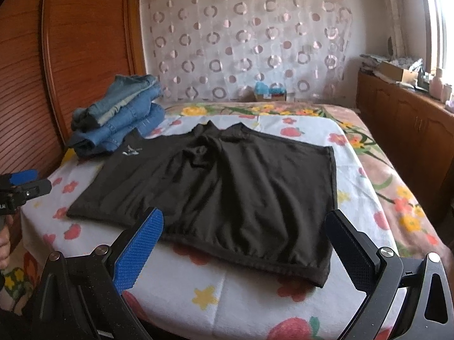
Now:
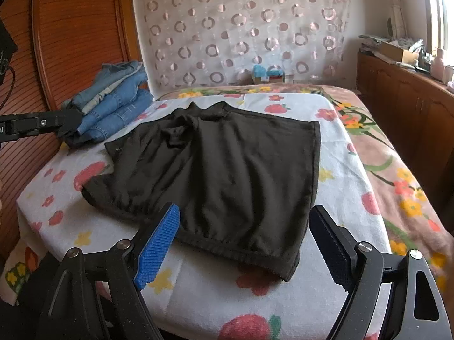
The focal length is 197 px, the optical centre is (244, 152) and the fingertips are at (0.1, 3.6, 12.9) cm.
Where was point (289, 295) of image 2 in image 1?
[324, 300]
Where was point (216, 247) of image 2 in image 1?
[258, 263]
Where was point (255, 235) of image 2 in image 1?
[294, 250]
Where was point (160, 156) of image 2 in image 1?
[186, 176]
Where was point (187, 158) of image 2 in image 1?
[215, 180]
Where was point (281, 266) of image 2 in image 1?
[319, 274]
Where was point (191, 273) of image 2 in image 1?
[235, 287]
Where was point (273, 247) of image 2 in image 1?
[309, 260]
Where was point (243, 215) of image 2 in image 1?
[278, 234]
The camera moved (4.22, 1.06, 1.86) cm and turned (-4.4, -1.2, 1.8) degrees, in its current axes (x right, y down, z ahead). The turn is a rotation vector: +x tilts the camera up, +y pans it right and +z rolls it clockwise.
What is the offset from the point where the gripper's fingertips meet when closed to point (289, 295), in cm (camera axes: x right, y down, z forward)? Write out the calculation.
In image 1: (324, 300)
Lens distortion: too large to triangulate
Depth by eye ≈ 11.4 cm
Right of the camera ≈ 3.4 cm
Down from the camera ≈ 10.6 cm
Offset = (right, down, depth) − fingertips = (3.4, 10.6, 11.4) − (0.1, 3.6, 12.9) = (3.3, 7.0, -1.5) cm
If I closed now, would that point be between the fingertips? no
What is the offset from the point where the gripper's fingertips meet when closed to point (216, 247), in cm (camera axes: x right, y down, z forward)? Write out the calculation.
In image 1: (258, 263)
Lens distortion: too large to triangulate
Depth by eye ≈ 14.7 cm
Right of the camera ≈ -2.3 cm
Down from the camera ≈ 7.8 cm
Offset = (right, down, depth) − fingertips = (-2.3, 7.8, 14.7) − (0.1, 3.6, 12.9) = (-2.4, 4.2, 1.8) cm
If I closed now, would that point be between the fingertips? no
